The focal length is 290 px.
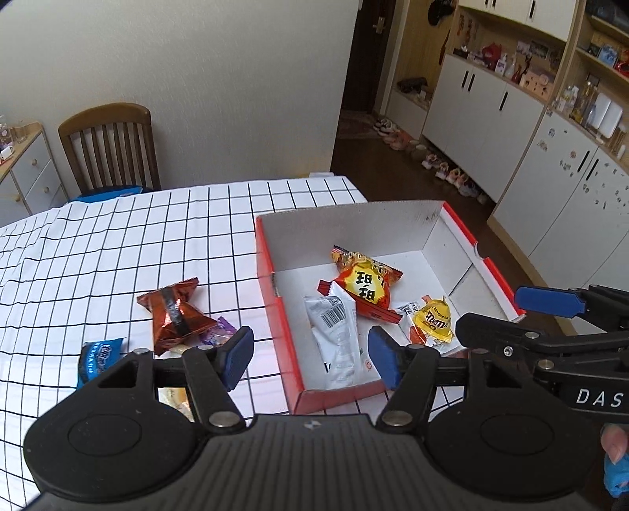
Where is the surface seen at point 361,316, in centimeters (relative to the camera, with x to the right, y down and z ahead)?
(6.6, 7.1, 38.1)

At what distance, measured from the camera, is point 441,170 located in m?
2.103

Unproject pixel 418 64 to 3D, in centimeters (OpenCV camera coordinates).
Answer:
(107.0, -197.2, 230.9)

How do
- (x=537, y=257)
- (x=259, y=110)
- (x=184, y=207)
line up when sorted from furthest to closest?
(x=537, y=257), (x=259, y=110), (x=184, y=207)

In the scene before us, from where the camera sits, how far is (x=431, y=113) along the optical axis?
2.082 meters

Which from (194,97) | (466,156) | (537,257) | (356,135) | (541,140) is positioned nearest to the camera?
(194,97)

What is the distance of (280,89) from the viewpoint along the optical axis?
1.013 m

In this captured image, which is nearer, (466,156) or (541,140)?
(541,140)

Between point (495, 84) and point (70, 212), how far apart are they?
223.5 cm

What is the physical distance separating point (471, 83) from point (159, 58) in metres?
1.959

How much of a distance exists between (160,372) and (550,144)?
75.68 inches

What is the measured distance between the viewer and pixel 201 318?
30.8 centimetres

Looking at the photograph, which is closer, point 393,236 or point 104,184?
point 393,236

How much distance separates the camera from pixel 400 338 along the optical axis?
36.1 centimetres

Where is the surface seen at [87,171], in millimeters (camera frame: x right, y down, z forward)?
(-946, -381, 932)

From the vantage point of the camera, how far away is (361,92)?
262.9 centimetres

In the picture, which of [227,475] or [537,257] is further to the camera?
[537,257]

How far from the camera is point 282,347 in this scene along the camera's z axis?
0.868ft

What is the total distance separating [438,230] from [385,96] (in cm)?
275.5

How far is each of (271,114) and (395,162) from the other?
1.430 metres

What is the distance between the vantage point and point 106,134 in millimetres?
854

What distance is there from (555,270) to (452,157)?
117.7cm

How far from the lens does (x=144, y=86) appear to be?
0.808m
